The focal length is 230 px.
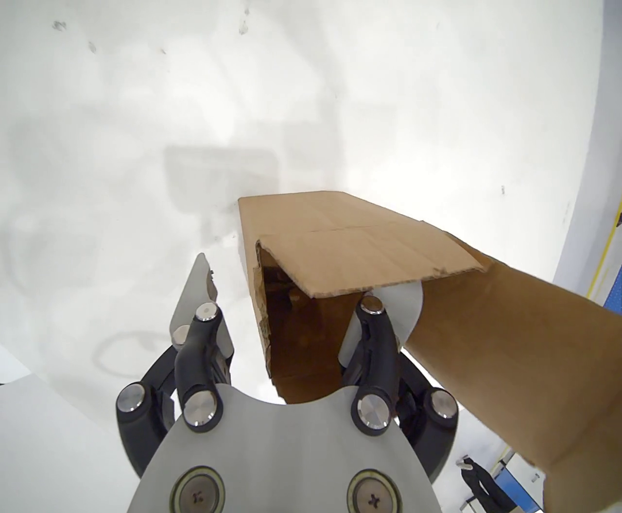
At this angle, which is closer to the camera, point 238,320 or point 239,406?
point 239,406

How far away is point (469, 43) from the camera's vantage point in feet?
0.511

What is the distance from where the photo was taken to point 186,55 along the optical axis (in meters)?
0.123

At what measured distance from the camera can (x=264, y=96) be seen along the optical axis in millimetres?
140

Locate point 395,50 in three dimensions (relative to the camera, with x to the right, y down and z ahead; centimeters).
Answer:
(6.7, -13.3, 14.6)

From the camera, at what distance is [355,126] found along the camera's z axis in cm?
16.0

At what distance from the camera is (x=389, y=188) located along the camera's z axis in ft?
0.613

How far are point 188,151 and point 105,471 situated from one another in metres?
0.334

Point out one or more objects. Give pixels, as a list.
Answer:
- carton (350, 232)

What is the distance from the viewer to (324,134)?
157 millimetres

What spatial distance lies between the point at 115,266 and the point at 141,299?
0.029 meters

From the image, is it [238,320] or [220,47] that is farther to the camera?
[238,320]

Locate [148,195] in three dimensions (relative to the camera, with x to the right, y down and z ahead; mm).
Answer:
(-90, -34, 145)

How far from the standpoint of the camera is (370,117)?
0.526ft

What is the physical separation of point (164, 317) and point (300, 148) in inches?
6.26

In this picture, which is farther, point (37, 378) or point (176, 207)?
point (37, 378)

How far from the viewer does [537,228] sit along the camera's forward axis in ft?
0.857

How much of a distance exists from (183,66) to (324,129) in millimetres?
87
